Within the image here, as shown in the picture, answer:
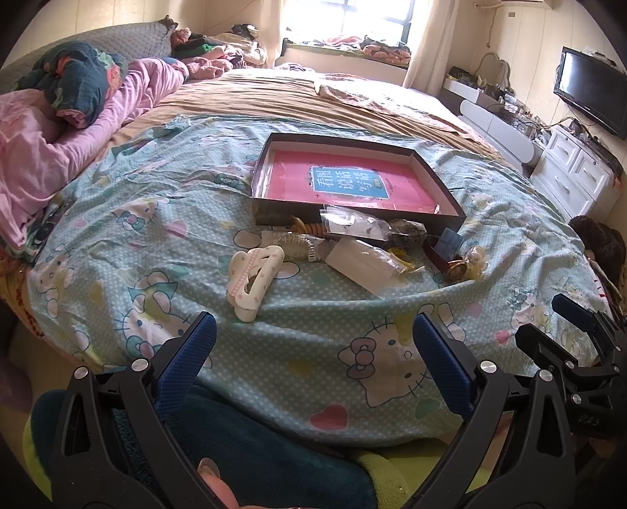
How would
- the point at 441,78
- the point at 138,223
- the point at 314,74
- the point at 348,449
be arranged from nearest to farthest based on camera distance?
the point at 348,449
the point at 138,223
the point at 314,74
the point at 441,78

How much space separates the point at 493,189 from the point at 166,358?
0.67 m

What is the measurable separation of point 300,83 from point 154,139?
848mm

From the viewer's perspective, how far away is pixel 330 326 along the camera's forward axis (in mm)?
206

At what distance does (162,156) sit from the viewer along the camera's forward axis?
411mm

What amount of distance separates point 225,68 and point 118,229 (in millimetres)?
1665

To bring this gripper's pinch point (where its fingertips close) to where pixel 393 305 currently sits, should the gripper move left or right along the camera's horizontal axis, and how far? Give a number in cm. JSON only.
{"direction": "right", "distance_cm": 7.5}

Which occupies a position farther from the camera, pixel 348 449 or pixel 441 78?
pixel 441 78

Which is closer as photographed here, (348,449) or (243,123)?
(348,449)

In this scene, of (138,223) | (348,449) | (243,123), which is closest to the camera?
(348,449)

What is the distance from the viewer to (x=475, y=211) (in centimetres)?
38.4

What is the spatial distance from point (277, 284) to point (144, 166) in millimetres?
393

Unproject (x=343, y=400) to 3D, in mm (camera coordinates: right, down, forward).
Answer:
(27, 135, 185)

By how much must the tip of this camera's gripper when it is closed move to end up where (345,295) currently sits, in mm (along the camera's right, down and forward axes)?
(32, 10, 105)

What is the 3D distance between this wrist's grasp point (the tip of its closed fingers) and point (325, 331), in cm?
8.3

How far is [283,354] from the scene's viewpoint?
7.72 inches

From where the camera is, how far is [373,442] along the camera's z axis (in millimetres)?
170

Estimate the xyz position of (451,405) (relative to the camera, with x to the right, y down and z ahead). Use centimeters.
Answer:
(5.1, 5.7, 6.4)

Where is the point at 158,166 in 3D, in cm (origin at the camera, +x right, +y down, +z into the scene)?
(-30.2, -16.4, 38.1)

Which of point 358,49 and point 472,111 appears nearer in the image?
point 472,111

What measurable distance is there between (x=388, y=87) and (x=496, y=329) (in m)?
1.56

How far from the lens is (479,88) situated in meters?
1.79

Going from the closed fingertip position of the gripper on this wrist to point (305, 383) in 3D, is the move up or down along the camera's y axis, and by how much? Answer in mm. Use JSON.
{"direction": "down", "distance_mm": 83}

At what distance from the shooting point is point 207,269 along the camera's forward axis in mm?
232

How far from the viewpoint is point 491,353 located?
0.20 metres

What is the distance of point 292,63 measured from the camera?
2.10m

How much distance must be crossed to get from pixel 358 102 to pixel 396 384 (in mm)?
923
